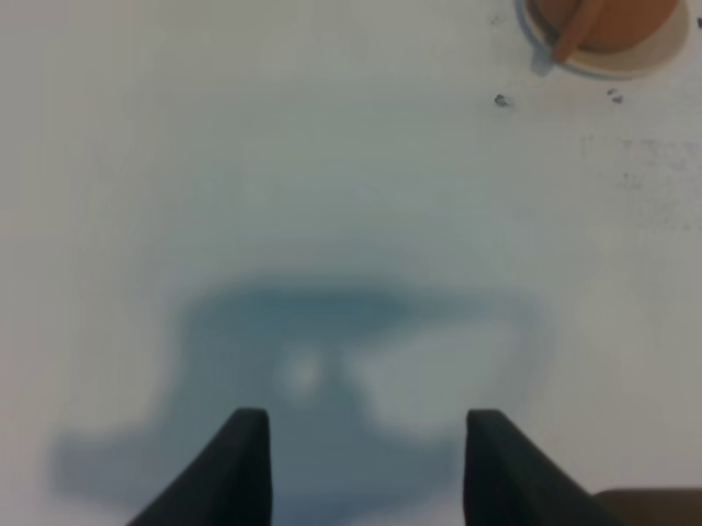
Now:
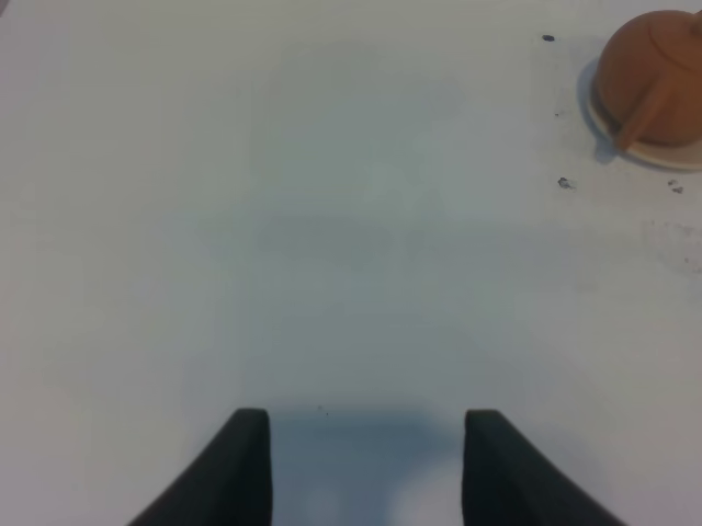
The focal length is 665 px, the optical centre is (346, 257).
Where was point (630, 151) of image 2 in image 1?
[568, 61]
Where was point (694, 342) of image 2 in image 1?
[633, 262]
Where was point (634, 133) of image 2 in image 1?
[572, 43]
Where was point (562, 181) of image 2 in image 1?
[499, 98]
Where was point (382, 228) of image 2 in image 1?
[315, 166]
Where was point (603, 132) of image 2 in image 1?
[540, 39]
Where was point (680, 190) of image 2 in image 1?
[619, 99]
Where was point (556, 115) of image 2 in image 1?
[491, 23]
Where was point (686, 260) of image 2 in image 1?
[624, 176]
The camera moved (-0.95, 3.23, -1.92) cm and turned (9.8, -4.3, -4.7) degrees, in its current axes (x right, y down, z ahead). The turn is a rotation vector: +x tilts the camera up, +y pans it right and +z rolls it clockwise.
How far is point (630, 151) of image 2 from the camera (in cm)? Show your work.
In image 1: (568, 61)
Lens distortion: small
Without the rotation = (568, 61) rotated by (-9.8, 4.3, 4.7) degrees = (627, 196)
Disparity in y = 196 - 151 = 45 px
Pixels from centre = 196 - 257 = -61 px
Depth = (focal length * move down - pixels from centre * move ahead) / disparity = (665 * 3.23 - (-61) * (-1.92)) / 45 = (2147.95 - 117.12) / 45 = 2030.83 / 45 = 45.1 cm
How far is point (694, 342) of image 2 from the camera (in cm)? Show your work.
In image 1: (633, 262)
Lens distortion: small
Without the rotation = (633, 262) rotated by (-9.8, 4.3, 4.7) degrees = (694, 406)
Disparity in y = 406 - 342 = 64 px
Pixels from centre = 406 - 257 = 149 px
Depth = (focal length * move down - pixels from centre * move ahead) / disparity = (665 * 3.23 - 149 * (-1.92)) / 64 = (2147.95 - (-286.08)) / 64 = 2434.03 / 64 = 38.0 cm
